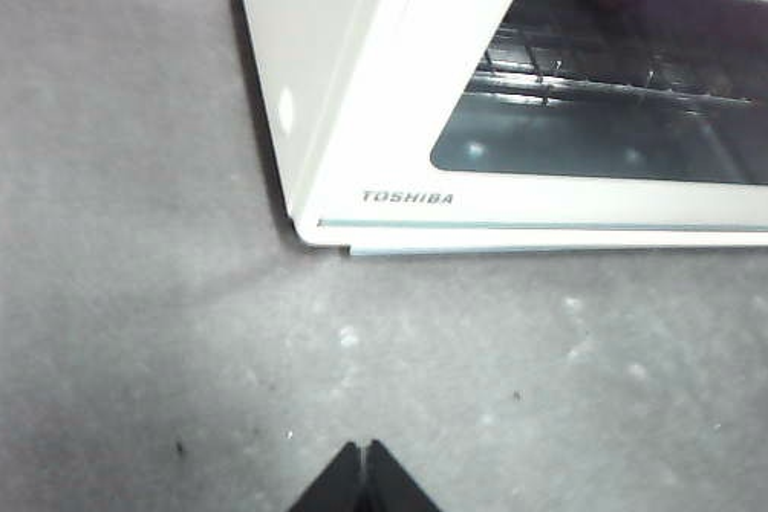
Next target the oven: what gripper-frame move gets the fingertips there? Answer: It's 4.2 centimetres to the right, 6.9 centimetres up and 14.1 centimetres forward.
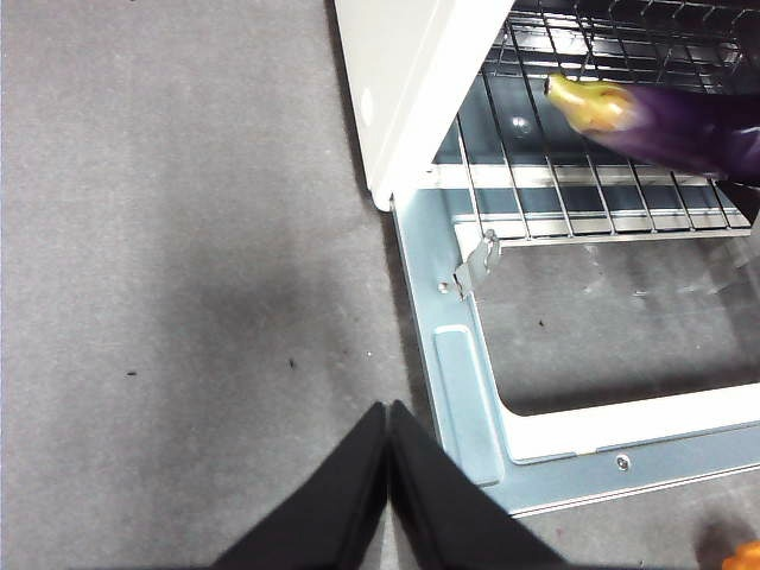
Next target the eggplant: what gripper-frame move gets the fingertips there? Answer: It's 15.1 centimetres to the right, 4.8 centimetres up and 17.4 centimetres forward.
